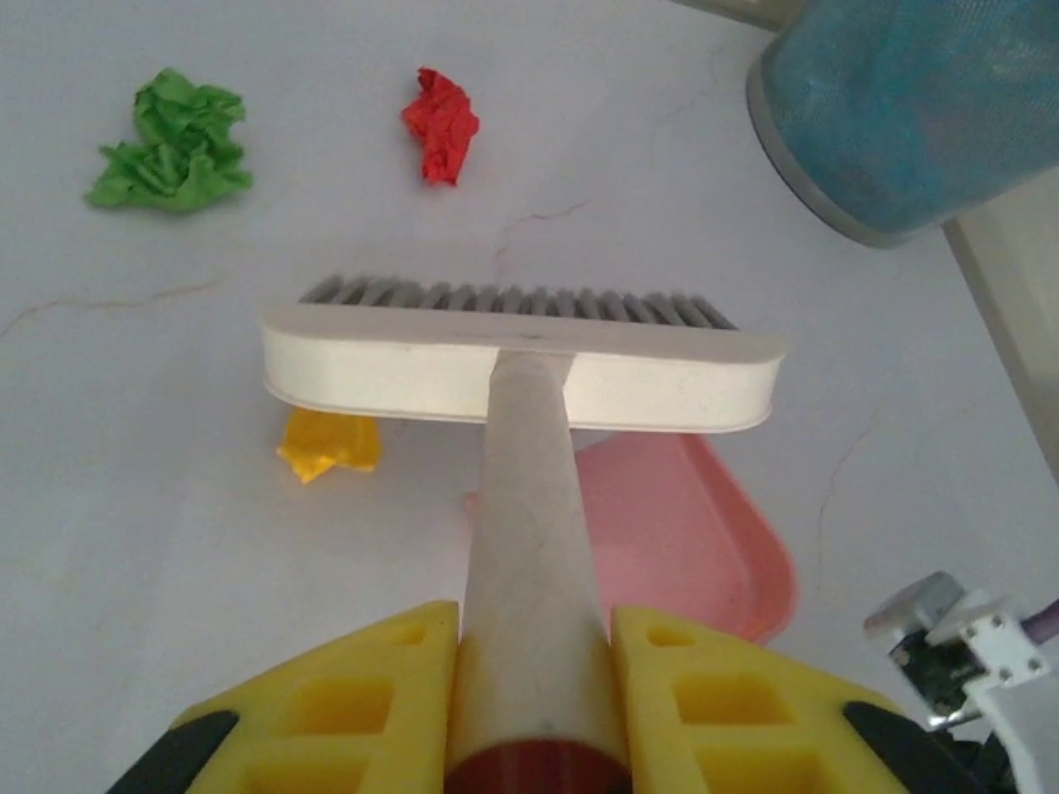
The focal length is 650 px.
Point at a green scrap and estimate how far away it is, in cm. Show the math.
Location: (182, 169)
Opposite edges: (166, 208), (175, 71)
Size in the image = sqrt((175 - 166)^2 + (208 - 71)^2) = 137 px
Real size ≈ 6.2 cm
Depth = focal length * real size / size in the image = 650 * 6.2 / 137 = 29.4 cm
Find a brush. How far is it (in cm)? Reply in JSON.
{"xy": [535, 364], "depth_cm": 17.1}
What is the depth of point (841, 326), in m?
0.49
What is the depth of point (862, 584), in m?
0.41
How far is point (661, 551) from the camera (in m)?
0.35
